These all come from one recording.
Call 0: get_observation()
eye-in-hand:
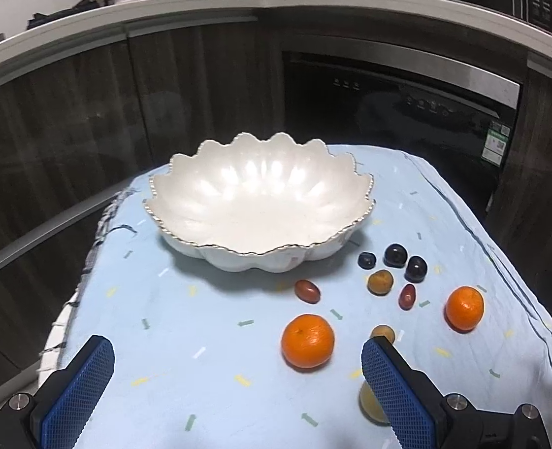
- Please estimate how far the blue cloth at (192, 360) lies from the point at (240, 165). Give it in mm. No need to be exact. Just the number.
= 315
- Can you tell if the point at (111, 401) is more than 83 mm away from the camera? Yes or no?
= Yes
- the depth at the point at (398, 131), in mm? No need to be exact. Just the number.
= 623
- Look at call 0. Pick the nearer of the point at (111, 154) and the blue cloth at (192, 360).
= blue cloth at (192, 360)
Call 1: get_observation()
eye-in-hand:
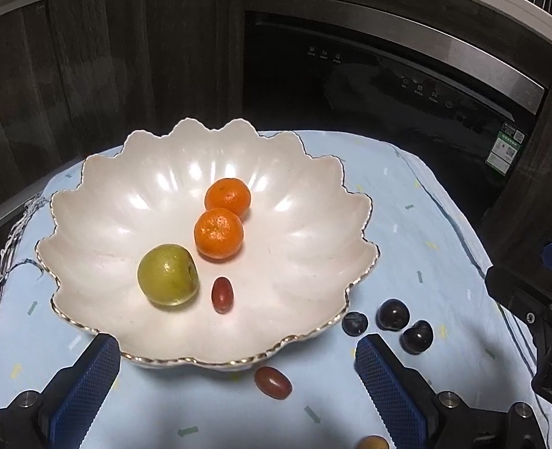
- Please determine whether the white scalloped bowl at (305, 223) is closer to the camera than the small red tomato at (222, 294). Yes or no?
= No
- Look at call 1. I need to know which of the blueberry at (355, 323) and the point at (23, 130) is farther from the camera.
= point at (23, 130)
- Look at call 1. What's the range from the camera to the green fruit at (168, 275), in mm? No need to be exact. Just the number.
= 205
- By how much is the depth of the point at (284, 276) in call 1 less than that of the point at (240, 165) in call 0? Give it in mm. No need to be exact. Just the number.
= 206
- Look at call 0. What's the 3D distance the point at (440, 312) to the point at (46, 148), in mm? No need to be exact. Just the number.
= 678
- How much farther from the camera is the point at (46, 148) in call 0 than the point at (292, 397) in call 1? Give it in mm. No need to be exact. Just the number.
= 246
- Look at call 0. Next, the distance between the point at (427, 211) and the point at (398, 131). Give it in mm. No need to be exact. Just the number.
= 275
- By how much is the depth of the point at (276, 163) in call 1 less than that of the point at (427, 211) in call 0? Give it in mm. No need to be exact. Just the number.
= 93
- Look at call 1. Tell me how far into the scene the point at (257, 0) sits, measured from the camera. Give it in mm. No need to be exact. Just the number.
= 505
